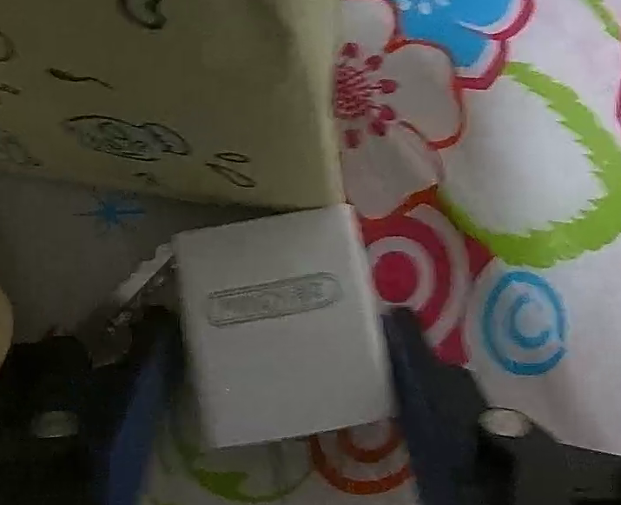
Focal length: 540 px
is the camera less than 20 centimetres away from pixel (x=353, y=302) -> yes
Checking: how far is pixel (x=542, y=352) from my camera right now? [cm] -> 13.0 centimetres
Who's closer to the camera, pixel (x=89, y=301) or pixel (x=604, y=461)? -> pixel (x=604, y=461)
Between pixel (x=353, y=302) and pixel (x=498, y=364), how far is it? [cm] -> 4.8 centimetres
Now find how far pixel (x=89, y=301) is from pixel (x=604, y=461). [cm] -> 12.1 centimetres
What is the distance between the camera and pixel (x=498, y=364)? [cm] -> 12.9 centimetres
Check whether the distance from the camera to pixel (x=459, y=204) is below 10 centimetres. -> no
